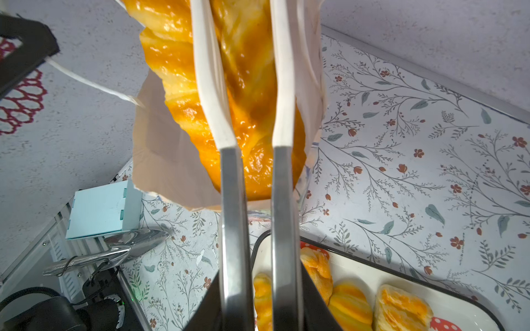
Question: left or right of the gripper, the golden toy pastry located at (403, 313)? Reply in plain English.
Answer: Right!

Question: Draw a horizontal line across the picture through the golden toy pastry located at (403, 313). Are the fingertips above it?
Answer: Yes.

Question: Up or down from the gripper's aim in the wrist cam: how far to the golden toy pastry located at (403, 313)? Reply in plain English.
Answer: Go 7.6 inches down.

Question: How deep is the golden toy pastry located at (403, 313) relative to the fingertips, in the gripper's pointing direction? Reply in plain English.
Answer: 2.8 inches along the approach axis.

